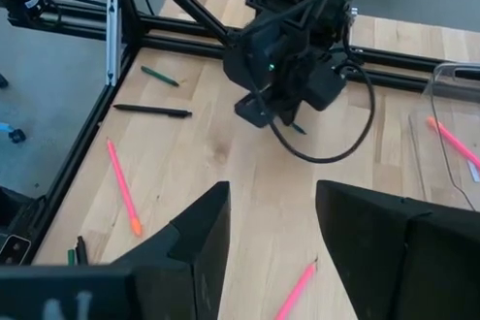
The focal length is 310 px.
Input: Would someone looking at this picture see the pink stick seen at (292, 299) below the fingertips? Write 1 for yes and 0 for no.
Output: 1
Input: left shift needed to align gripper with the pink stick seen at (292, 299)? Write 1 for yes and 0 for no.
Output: 0
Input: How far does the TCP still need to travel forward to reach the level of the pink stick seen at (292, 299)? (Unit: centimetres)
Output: 22.3
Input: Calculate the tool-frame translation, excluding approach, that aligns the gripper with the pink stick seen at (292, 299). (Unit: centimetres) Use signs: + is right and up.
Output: (4.8, -29.1)
